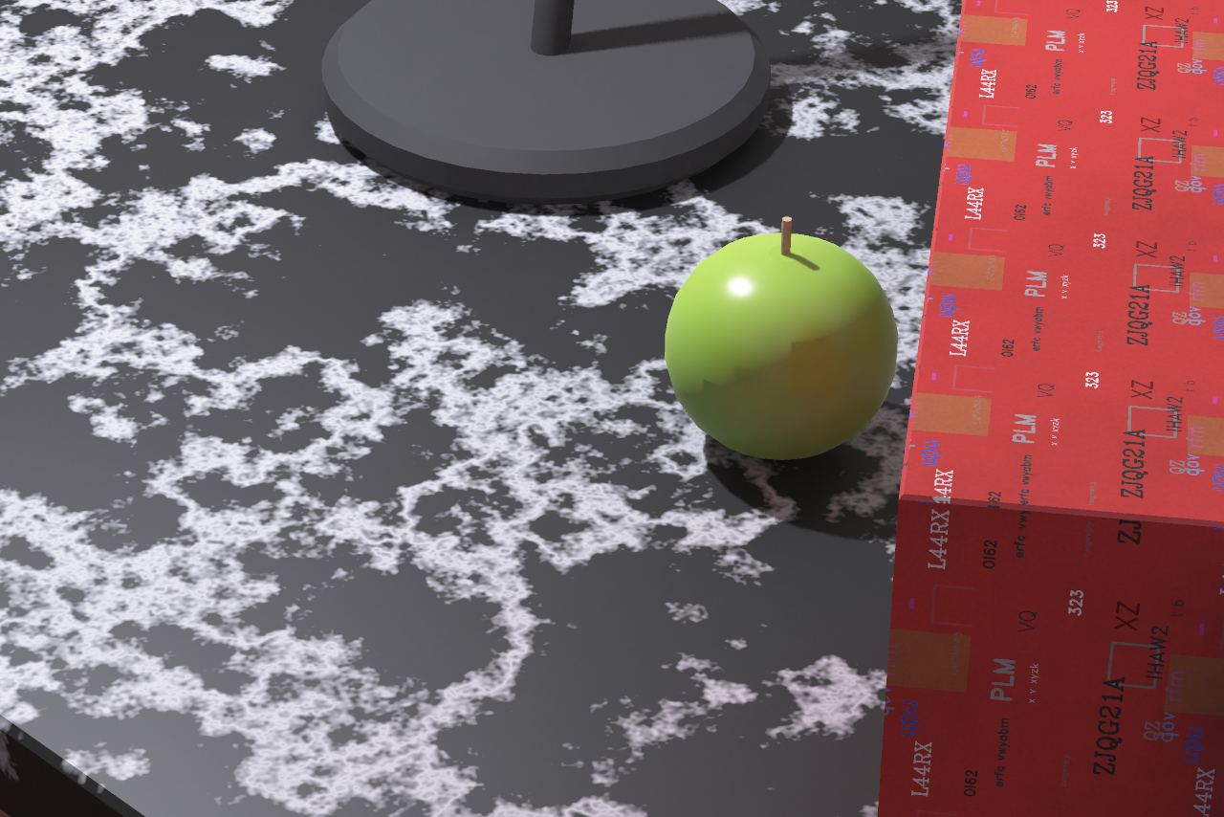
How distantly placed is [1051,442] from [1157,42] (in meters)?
0.165

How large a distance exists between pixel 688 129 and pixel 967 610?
1.431ft

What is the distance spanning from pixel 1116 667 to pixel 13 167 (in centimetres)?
51.8

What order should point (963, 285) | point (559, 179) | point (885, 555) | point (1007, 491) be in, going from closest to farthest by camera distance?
point (1007, 491)
point (963, 285)
point (885, 555)
point (559, 179)

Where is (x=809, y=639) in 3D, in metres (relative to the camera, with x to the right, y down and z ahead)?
(0.048, 0.057, 0.919)

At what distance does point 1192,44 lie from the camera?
82.1cm

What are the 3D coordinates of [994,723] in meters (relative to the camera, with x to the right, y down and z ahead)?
(0.071, 0.058, 0.696)

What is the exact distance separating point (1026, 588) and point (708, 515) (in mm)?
289

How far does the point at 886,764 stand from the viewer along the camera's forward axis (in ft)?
2.311

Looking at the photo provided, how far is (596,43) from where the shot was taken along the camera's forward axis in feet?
3.754

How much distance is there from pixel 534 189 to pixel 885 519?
0.182m

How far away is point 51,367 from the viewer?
101.8cm

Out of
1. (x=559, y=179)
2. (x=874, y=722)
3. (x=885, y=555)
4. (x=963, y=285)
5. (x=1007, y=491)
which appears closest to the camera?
(x=1007, y=491)

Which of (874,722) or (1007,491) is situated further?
(874,722)

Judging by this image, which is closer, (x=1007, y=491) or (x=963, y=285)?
(x=1007, y=491)

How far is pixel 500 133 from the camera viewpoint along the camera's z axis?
1.095m

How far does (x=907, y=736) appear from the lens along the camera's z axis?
70.0cm

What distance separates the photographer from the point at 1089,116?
2.600 feet

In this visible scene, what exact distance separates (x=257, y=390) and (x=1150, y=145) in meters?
0.312

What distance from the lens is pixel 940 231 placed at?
2.463 ft

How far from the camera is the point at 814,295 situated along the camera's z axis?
0.954m

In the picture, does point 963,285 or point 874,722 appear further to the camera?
point 874,722

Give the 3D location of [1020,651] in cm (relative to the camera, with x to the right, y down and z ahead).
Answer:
(7.5, 4.5, 68.6)
